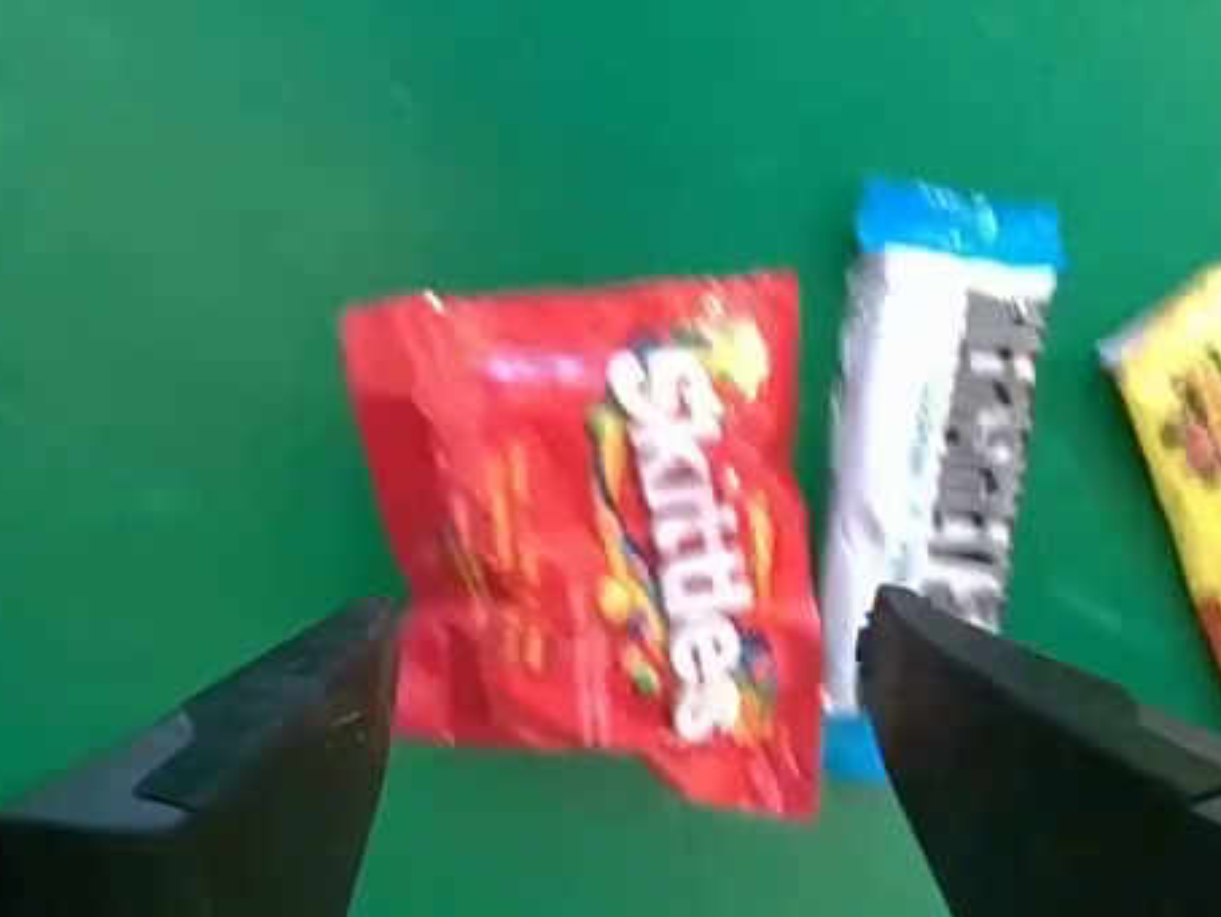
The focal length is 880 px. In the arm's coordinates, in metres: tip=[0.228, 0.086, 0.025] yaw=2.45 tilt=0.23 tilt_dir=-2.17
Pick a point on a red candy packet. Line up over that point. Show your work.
Red candy packet: at (582, 533)
Going straight down, the gripper lands at: (629, 588)
Error right in the image ≈ -0.007 m
Error up in the image ≈ 0.008 m
Image right, in the arm's axes = (cos(yaw), sin(yaw)) = (cos(2.45), sin(2.45)) = (-0.770, 0.638)
Image up, in the arm's axes = (-sin(yaw), cos(yaw)) = (-0.638, -0.770)
Move = error right * image right + error up * image up = -0.007 * (-0.770, 0.638) + 0.008 * (-0.638, -0.770) = (0.000, -0.011) m
Target = tip + move = (0.228, 0.086) + (0.000, -0.011) = (0.228, 0.075) m
Distance to move = sqrt(0.000^2 + (-0.011)^2) = 0.011 m
Lined up before moving (within 0.02 m)? 0.011 < 0.02, so yes
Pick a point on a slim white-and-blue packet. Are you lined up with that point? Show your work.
Slim white-and-blue packet: at (945, 439)
Going straight down, the gripper lands at: (629, 588)
Error right in the image ≈ 0.048 m
Error up in the image ≈ 0.022 m
Image right, in the arm's axes = (cos(yaw), sin(yaw)) = (cos(2.45), sin(2.45)) = (-0.770, 0.638)
Image up, in the arm's axes = (-sin(yaw), cos(yaw)) = (-0.638, -0.770)
Move = error right * image right + error up * image up = 0.048 * (-0.770, 0.638) + 0.022 * (-0.638, -0.770) = (-0.051, 0.014) m
Target = tip + move = (0.228, 0.086) + (-0.051, 0.014) = (0.177, 0.100) m
Distance to move = sqrt((-0.051)^2 + 0.014^2) = 0.053 m
Lined up (within 0.02 m)? 0.053 >= 0.02, so no
